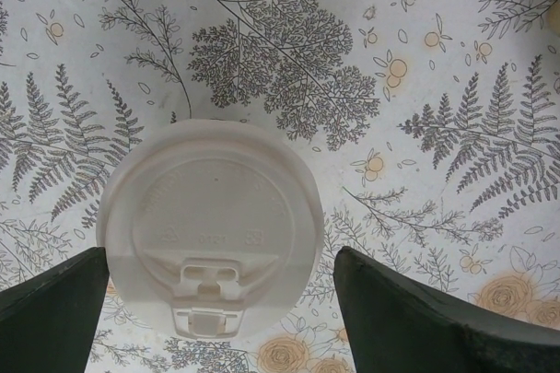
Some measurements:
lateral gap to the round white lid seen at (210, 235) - Left 0.003 meters
